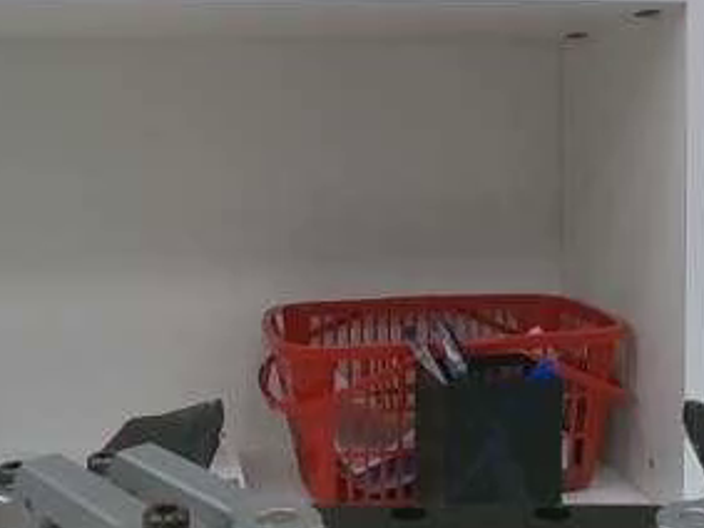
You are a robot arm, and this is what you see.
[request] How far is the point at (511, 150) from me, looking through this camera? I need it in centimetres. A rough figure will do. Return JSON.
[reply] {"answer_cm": 81}
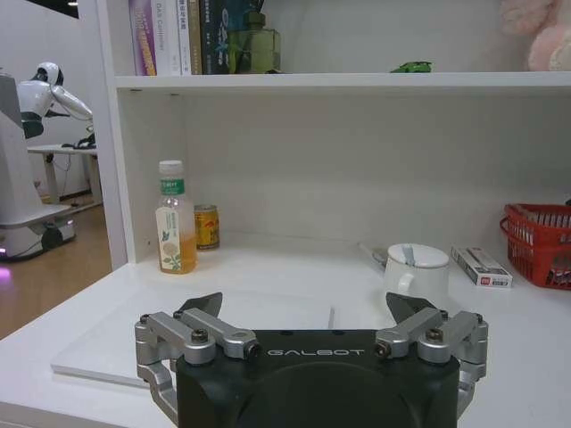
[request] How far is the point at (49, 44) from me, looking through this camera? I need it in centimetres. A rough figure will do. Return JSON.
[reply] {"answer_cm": 375}
